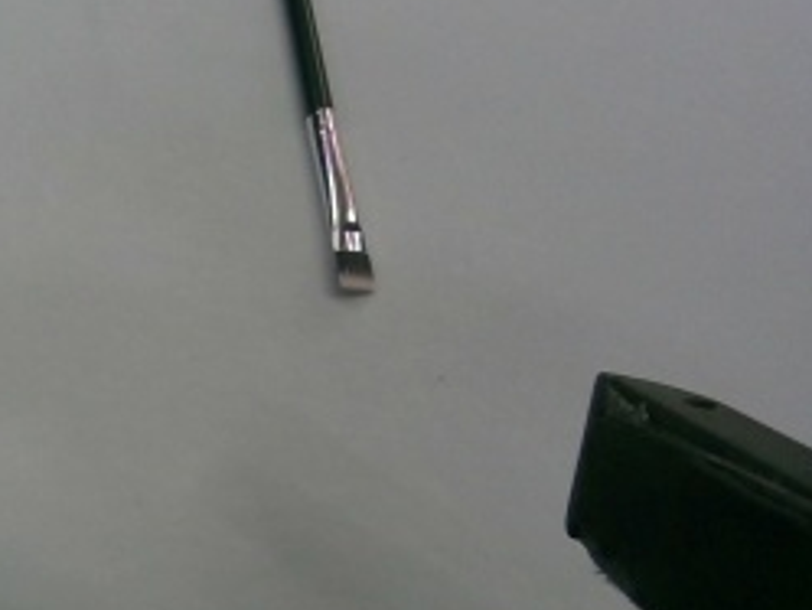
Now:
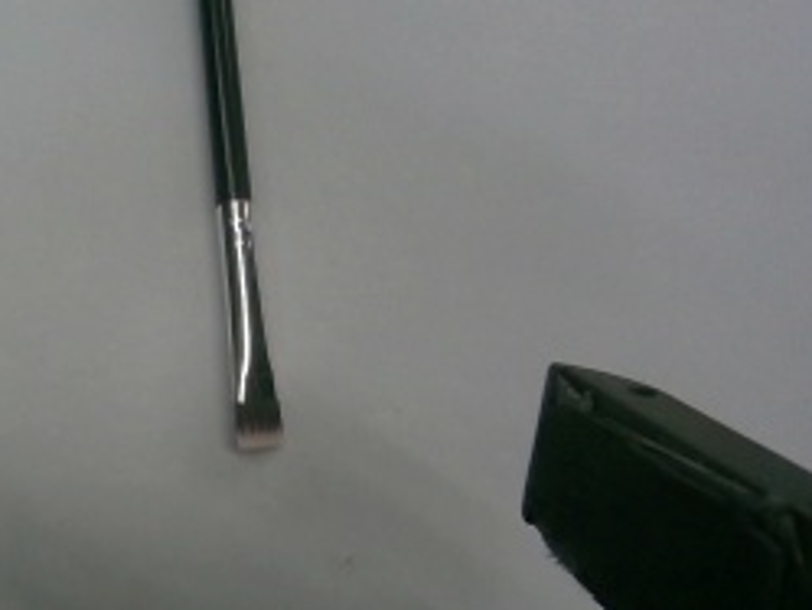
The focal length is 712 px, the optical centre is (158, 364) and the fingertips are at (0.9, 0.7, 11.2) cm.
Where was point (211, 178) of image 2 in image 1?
[298, 97]
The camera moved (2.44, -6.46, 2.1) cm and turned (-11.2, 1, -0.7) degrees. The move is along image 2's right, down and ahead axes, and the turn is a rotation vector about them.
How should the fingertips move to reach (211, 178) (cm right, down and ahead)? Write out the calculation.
Match in image 1: (298, 97)
Lens distortion: small
Corrected for the turn = (298, 97) rotated by (11.2, -1, 0.7) degrees = (303, -73)
Shift in y = -73 - 178 = -251 px
Pixels from centre = -73 - 364 = -437 px
Depth = (focal length × move down - pixels from centre × move ahead) / shift = (712 × (-6.46) - (-437) × 2.1) / (-251) = (-4599.52 - (-917.7)) / (-251) = -3681.82 / (-251) = 14.7 cm
Right of the camera = (x - centre x) × depth / focal length = (211 - 158) × 14.7 / 712 = 1.1 cm
Down from the camera = (y - centre y) × depth / focal length = (178 - 364) × 14.7 / 712 = -3.8 cm
From the fingertips = (right, down, depth) - fingertips = (1.1, -3.8, 14.7) - (0.9, 0.7, 11.2) = (0.2, -4.5, 3.5) cm
If I closed now, would that point be between the fingertips? no
